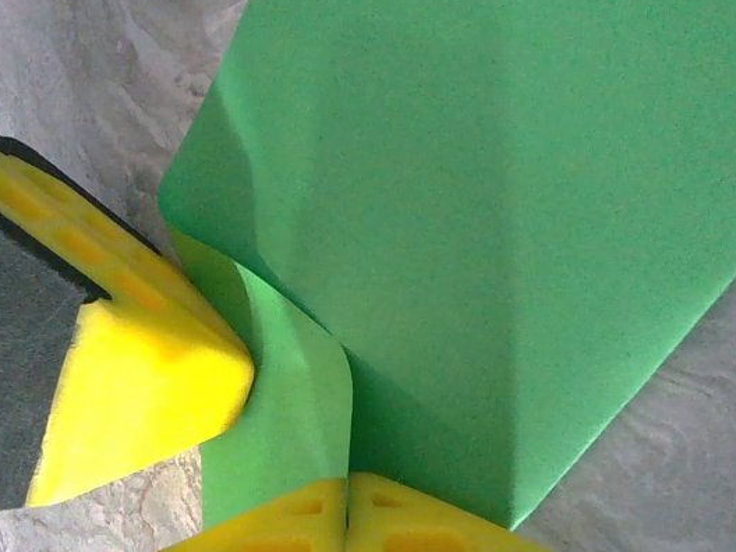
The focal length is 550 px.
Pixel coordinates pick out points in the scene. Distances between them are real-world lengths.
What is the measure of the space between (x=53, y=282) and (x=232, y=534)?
0.043 m

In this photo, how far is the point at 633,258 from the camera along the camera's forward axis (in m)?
0.072

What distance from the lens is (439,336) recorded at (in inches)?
3.40

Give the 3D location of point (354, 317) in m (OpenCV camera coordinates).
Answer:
(-0.002, 0.007, 0.095)

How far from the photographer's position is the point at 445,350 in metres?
0.086

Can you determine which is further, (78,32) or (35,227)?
(78,32)

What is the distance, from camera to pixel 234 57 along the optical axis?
0.114 m

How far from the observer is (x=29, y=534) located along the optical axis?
0.525 feet

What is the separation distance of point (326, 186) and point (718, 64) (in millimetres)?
60

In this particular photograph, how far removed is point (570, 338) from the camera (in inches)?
3.00

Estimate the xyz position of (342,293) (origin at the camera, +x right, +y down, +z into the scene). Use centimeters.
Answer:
(-0.5, 0.3, 9.7)

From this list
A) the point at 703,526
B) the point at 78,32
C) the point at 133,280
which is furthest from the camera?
the point at 78,32

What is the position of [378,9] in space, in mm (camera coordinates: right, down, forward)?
(2, -46, 95)

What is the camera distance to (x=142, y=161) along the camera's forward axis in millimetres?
131

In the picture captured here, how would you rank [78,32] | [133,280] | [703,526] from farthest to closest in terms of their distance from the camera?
[78,32]
[133,280]
[703,526]

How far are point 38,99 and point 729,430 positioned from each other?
0.610 feet

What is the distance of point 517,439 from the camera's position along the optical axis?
7.9 cm

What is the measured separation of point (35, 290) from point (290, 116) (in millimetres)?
55

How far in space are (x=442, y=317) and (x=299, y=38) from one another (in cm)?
6.0

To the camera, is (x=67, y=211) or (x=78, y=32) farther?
(x=78, y=32)

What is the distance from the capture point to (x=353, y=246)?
96mm

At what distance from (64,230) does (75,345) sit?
2.3cm

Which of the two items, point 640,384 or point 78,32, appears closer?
point 640,384
